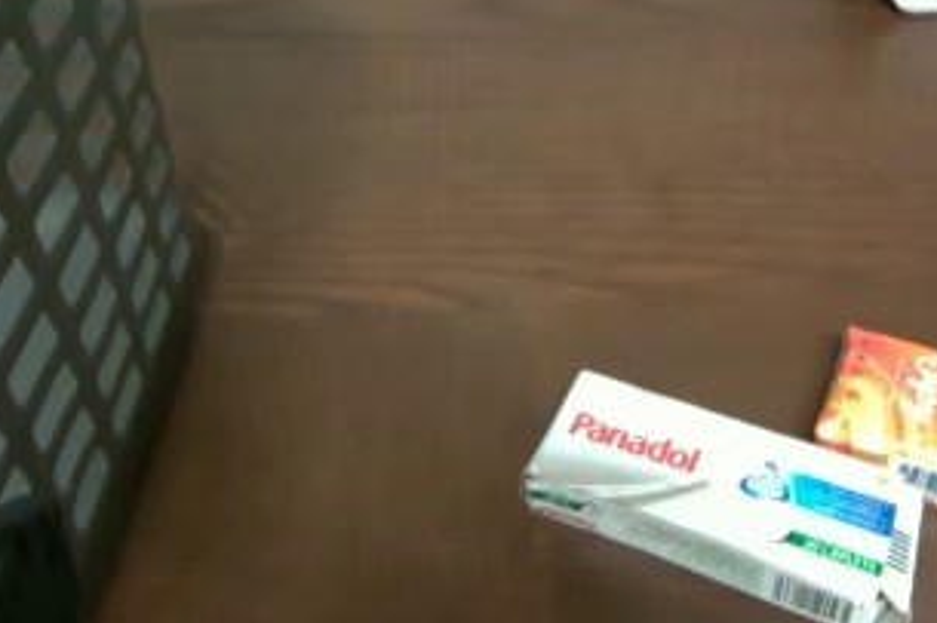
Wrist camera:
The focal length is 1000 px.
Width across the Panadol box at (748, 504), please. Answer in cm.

5.2 cm

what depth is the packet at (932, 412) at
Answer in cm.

35.0 cm

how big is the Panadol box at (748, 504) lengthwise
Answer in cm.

12.6 cm

